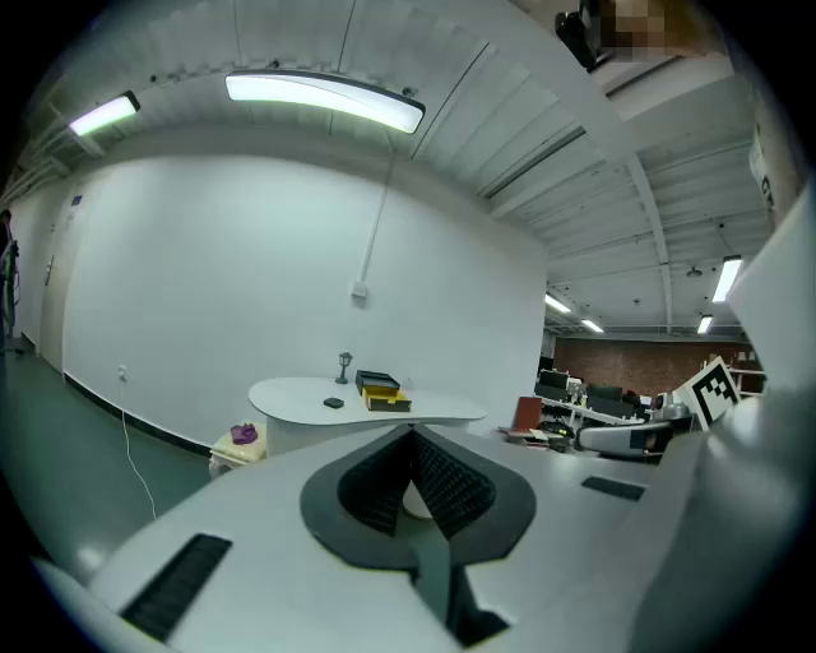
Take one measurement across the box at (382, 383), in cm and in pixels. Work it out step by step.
Actual size ≈ 24.1 cm
Endpoints: (355, 382), (399, 384)
Size in the image = √((399 − 355)² + (384 − 382)²) = 44 px
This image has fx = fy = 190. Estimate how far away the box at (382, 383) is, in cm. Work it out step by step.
Distance from the camera = focal length × actual size ÷ size in the image = 190 × 24.1 ÷ 44 = 104.1 cm
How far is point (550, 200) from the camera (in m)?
1.41
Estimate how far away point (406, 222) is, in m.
1.34
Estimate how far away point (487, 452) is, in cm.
7.8
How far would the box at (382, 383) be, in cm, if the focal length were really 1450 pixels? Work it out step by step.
Distance from the camera = focal length × actual size ÷ size in the image = 1450 × 24.1 ÷ 44 = 794.2 cm
